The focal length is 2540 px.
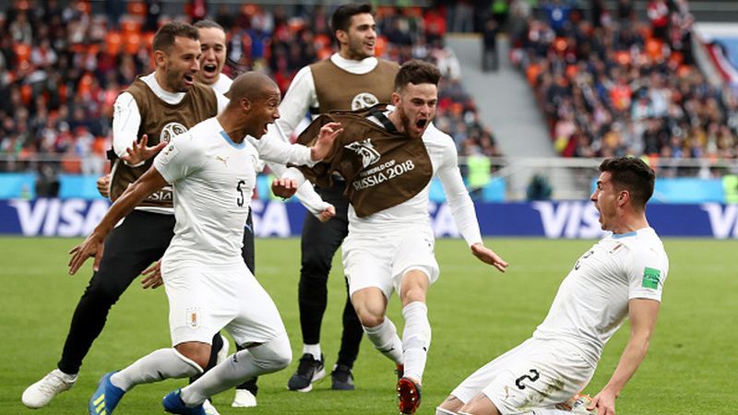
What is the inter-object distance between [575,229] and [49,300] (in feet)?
78.5

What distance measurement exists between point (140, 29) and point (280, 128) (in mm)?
49414

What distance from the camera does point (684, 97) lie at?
231ft

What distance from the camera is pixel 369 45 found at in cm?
1889

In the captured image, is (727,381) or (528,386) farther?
(727,381)

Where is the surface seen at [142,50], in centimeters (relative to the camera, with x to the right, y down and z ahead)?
(-559, -388, 6275)

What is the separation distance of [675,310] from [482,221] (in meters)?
22.3

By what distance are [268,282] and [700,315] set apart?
7.32m

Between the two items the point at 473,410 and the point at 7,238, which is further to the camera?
the point at 7,238

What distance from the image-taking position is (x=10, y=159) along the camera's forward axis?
50.7m

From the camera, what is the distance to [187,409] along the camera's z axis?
1495 cm

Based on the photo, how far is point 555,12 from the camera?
76750mm

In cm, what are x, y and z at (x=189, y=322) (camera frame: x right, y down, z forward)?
(-100, 64, 1410)

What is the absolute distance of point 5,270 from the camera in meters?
35.6

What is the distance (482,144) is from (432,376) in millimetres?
40859

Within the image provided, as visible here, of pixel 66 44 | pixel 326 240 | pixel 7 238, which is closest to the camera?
pixel 326 240

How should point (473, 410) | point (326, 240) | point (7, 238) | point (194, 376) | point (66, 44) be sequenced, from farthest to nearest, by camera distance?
point (66, 44) > point (7, 238) > point (326, 240) > point (194, 376) > point (473, 410)

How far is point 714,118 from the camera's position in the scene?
223ft

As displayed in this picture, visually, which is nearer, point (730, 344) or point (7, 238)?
point (730, 344)

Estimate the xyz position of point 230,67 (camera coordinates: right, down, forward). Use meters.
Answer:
(-1.07, -1.08, 19.66)

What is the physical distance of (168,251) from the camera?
14750 millimetres

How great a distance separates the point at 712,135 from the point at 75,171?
69.2 feet

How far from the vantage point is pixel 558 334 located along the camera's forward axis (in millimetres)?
13539
